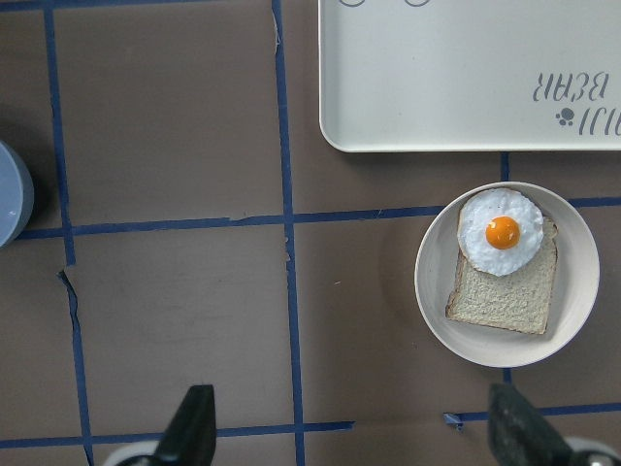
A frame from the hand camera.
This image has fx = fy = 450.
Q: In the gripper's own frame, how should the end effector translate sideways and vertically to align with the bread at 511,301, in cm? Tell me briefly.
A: Go 20.3 centimetres to the right and 5.0 centimetres down.
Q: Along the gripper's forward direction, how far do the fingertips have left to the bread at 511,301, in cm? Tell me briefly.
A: 32.3 centimetres in the pointing direction.
